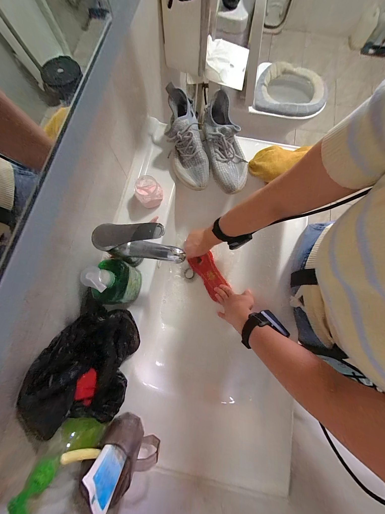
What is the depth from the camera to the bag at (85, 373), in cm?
33.8
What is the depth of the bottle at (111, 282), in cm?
34.3
